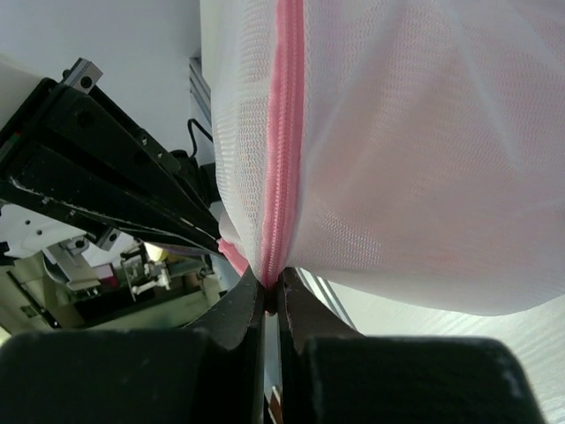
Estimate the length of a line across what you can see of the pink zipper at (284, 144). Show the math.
Physical size: about 1.0 cm
Edges: (268, 143), (300, 145)
Apparent size = sqrt((300 - 268)^2 + (145 - 143)^2) = 32 px
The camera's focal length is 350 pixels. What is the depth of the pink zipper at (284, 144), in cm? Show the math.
Distance from the camera = focal length * physical size / apparent size = 350 * 1.0 / 32 = 10.9 cm
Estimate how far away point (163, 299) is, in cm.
399.5
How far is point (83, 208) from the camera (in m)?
0.170
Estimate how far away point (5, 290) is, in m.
3.362
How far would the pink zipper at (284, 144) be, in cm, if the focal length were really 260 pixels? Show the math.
Distance from the camera = focal length * physical size / apparent size = 260 * 1.0 / 32 = 8.1 cm
